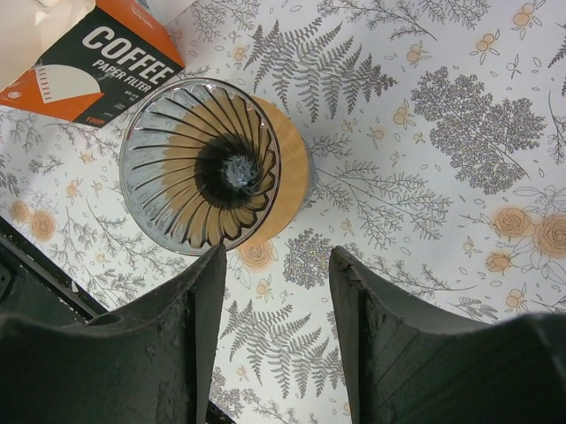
- I need to center on the orange box at pixel (100,55). Shift left or right?
= left
- I need to center on the dripper at pixel (202,164). Shift left or right?
= left
- Distance the end effector must still advance to come level with the dripper at pixel (202,164), in cm? Digits only.
= 12.1
- If the gripper moves 40 centimeters in the direction it points, is it still short of the orange box at pixel (100,55), or not? (Y/N)
= N
